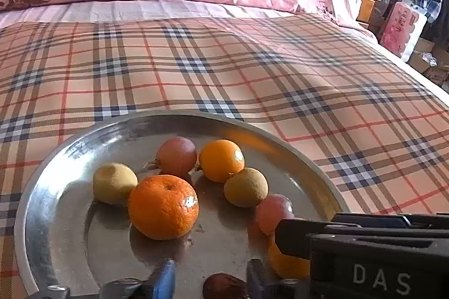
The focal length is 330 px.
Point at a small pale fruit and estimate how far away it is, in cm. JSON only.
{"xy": [113, 180], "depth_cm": 20.8}
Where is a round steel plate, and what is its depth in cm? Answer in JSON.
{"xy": [73, 241], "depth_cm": 19.0}
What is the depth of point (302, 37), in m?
0.521
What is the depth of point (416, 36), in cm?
192.6
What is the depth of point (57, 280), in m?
0.158
